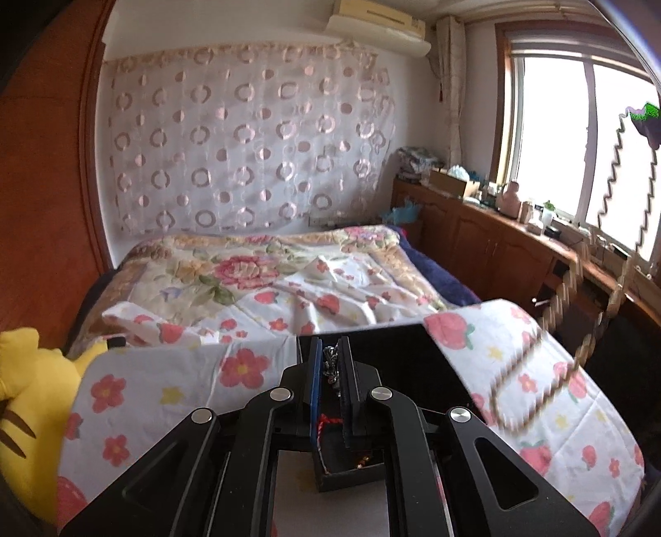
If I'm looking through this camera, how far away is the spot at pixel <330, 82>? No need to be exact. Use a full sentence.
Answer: The distance between the camera and the spot at pixel <330, 82> comes out to 149 cm.
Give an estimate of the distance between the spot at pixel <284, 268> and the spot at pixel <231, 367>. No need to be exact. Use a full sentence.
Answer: The spot at pixel <284, 268> and the spot at pixel <231, 367> are 77 cm apart.
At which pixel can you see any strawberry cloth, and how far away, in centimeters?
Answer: <537, 372>, 24 cm
